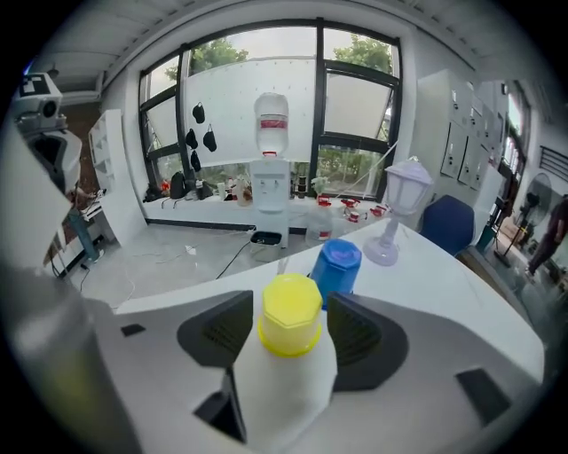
[INFO] camera range to the yellow cup near <290, 315> (meters): 0.087
[INFO] estimated depth of the point at <294, 169> (meters): 1.516
[INFO] real distance the yellow cup near <290, 315> to the point at <218, 219> (meters): 1.734
[INFO] the point at <354, 285> distance from lens (meters): 0.189
[INFO] farther from camera (the point at <357, 263> vs the point at <334, 190>): point at <334, 190>
[INFO] z offset the point at <236, 143> from the point at <383, 248> (meters): 1.161
[INFO] camera range to the point at <218, 219> (meters): 1.573
